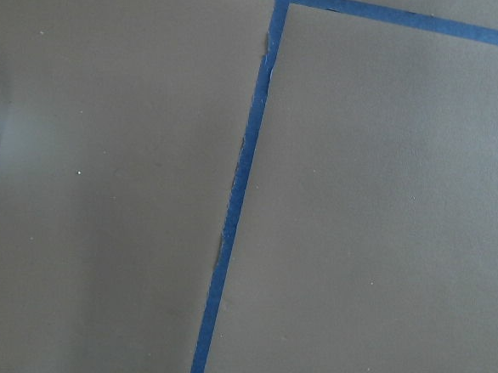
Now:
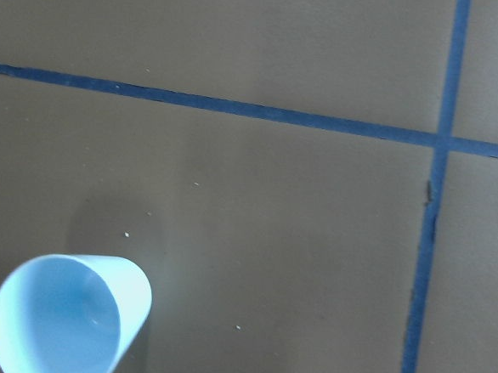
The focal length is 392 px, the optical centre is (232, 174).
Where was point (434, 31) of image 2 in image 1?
out of view
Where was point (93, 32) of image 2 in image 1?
out of view
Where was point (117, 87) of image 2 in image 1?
out of view
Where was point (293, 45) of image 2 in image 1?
out of view
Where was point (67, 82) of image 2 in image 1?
out of view
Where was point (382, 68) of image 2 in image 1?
out of view
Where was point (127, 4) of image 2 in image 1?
out of view
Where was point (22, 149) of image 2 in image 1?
out of view
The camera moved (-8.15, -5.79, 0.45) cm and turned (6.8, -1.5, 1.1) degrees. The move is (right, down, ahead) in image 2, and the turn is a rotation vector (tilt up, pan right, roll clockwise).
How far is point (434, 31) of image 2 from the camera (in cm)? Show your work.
Same point in image 1: out of view, so can't triangulate
Depth ~ 29.0 cm
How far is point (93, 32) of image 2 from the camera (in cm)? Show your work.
Same point in image 1: out of view, so can't triangulate
Depth ~ 31.2 cm
